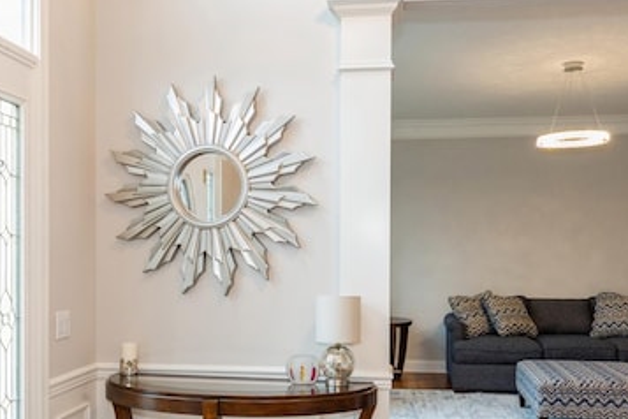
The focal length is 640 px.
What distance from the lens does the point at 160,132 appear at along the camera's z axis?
3.11 metres

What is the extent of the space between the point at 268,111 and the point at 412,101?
12.4ft

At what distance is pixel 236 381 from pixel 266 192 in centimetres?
89

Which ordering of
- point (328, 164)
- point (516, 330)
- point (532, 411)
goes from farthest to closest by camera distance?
point (516, 330) > point (532, 411) > point (328, 164)

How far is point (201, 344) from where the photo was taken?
305cm

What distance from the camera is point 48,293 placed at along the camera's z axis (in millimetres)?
2674

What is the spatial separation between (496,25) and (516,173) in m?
3.46

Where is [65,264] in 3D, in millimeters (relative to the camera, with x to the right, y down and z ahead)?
(-1111, 251, 2842)

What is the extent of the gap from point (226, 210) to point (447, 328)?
446 centimetres

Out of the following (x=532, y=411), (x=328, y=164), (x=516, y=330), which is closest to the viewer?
(x=328, y=164)

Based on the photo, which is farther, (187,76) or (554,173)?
(554,173)

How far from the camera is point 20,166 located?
102 inches

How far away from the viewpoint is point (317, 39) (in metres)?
3.09

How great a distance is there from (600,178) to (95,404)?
6.39m

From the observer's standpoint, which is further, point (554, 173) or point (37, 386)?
point (554, 173)

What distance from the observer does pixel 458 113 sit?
7.24 meters

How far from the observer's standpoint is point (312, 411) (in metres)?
2.56

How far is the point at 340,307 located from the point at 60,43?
170 cm

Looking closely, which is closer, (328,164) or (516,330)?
(328,164)

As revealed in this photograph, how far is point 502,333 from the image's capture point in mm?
6725

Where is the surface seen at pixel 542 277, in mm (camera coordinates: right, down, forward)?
(2688, 805, 7479)

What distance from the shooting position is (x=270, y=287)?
9.94 ft

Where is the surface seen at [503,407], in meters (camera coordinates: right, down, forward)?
(1.76, 1.83, 5.78)
